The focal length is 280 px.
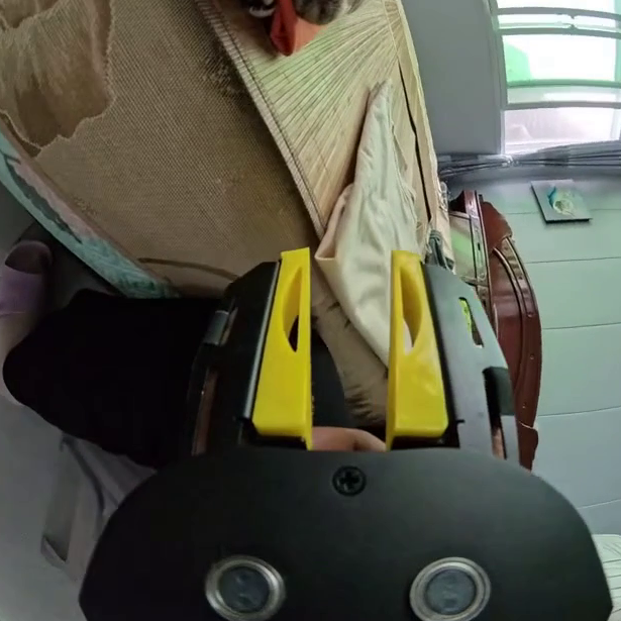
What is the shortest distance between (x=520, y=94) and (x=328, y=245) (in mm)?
3063

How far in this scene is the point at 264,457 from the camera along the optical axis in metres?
0.057

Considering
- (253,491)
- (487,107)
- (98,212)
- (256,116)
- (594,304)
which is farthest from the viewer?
(487,107)

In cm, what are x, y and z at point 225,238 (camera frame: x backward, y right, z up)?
(-20.7, -6.5, 5.2)

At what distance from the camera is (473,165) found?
2.303 metres

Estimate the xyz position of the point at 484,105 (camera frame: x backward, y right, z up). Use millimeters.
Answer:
(-1813, 1561, 1818)

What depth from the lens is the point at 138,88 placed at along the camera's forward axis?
0.112 m

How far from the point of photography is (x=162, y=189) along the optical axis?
0.548ft

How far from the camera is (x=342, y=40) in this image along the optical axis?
0.834 feet

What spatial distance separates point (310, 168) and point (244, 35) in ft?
0.349

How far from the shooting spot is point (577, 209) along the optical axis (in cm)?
181.5

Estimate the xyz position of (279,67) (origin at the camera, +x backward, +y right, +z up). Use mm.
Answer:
(-148, -27, 163)

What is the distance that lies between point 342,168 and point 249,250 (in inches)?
4.97

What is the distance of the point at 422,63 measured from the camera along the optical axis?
1.656 metres

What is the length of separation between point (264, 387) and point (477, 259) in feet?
7.370

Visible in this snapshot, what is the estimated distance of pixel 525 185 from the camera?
2236 millimetres

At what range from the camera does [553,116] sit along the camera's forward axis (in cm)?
168.2

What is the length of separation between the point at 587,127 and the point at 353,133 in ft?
11.247

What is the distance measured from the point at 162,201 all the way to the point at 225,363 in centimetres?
15.1

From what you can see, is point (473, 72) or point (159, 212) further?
point (473, 72)

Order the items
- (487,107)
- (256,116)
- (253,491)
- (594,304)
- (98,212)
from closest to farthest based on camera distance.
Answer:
(253,491) < (256,116) < (98,212) < (594,304) < (487,107)

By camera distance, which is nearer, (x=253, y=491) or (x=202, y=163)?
(x=253, y=491)

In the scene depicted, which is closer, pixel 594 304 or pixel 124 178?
pixel 124 178
